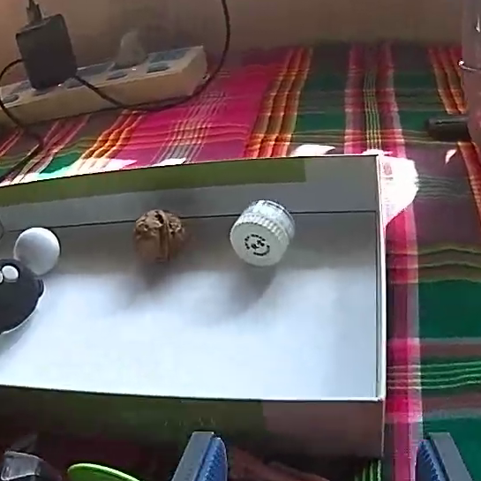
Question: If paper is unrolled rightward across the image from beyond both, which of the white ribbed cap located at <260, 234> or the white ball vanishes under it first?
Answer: the white ball

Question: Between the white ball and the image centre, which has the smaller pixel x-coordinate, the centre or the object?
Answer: the object

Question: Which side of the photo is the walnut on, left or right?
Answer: left

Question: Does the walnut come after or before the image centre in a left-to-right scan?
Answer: before

